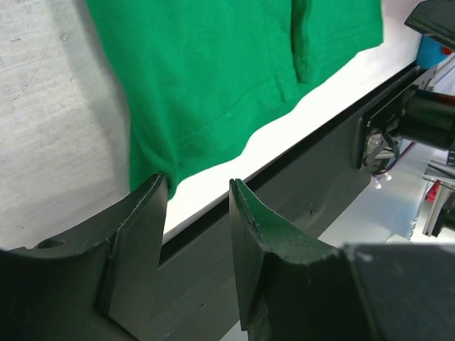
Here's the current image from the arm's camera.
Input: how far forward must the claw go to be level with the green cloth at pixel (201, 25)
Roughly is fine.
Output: Roughly 5 centimeters.
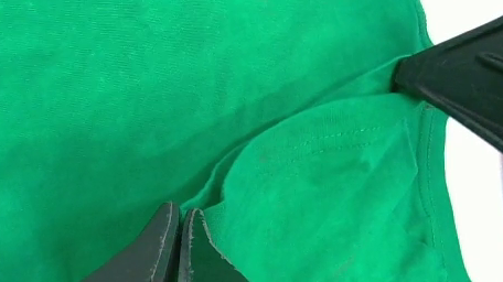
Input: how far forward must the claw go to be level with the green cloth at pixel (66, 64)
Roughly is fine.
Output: Roughly 7 centimeters.
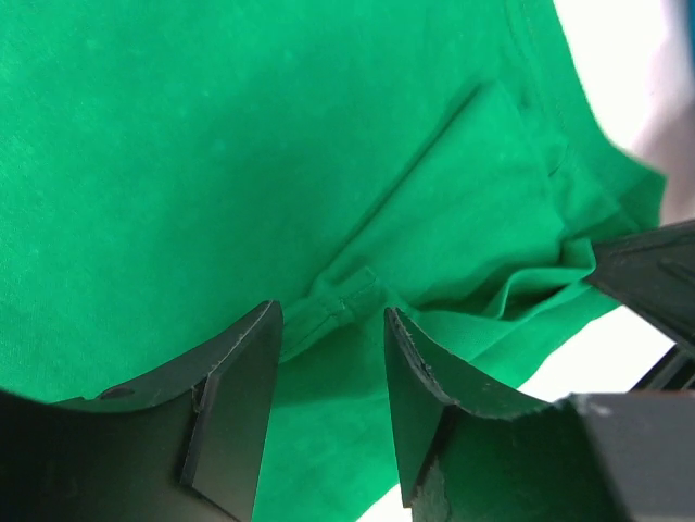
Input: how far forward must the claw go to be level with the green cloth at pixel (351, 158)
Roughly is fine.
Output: Roughly 5 centimeters.
